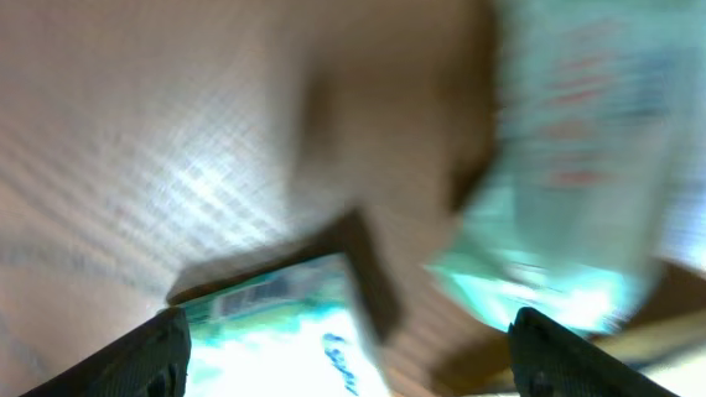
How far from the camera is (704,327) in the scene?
0.133m

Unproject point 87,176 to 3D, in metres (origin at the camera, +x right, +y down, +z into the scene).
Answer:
(-0.095, -0.008, 0.141)

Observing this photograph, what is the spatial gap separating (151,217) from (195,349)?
5.0cm

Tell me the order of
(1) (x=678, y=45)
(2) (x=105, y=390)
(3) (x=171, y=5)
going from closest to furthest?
(2) (x=105, y=390) < (1) (x=678, y=45) < (3) (x=171, y=5)

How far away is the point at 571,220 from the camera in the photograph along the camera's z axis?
0.110 metres

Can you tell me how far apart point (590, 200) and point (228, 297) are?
0.118 metres

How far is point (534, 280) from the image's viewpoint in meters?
0.114

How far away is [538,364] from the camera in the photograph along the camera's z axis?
0.079 m

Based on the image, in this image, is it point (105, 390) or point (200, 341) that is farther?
point (200, 341)

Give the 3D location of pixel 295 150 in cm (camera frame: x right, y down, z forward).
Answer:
(-2.0, -1.7, 14.0)

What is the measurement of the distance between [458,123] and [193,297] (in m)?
0.119

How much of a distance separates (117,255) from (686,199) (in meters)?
0.206

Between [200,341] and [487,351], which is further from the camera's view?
[487,351]

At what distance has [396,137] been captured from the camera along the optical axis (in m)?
0.139

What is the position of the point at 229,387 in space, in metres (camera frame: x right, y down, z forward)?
(-0.041, 0.063, 0.133)

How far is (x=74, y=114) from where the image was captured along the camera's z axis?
13.4 cm

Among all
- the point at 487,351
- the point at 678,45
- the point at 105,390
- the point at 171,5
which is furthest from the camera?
the point at 487,351

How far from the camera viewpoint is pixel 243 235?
0.149 metres

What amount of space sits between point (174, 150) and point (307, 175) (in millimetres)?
47

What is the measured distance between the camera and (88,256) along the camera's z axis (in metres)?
0.150

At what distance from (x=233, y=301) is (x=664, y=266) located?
16.3cm

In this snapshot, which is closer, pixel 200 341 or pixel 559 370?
pixel 559 370

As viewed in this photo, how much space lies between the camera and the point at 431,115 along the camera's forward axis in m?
0.137
